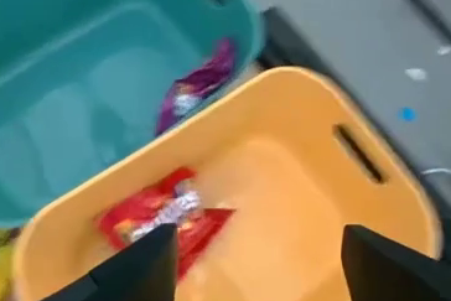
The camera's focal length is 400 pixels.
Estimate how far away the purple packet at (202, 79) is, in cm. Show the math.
Physical size ≈ 7.4 cm
Opposite edges: (156, 124), (235, 49)
Apparent size = sqrt((235 - 156)^2 + (124 - 49)^2) = 109 px
Depth = focal length * physical size / apparent size = 400 * 7.4 / 109 = 27.2 cm
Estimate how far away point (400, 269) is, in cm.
7.7
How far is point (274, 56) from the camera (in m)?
0.665
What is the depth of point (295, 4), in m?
1.404
